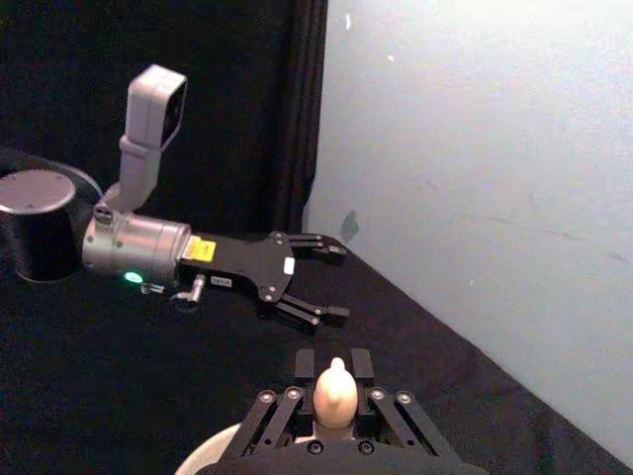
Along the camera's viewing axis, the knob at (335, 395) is 13 cm out.
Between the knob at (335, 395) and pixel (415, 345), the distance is 39 cm.
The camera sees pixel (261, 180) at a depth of 101 cm.
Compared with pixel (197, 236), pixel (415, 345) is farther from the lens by 14 cm.
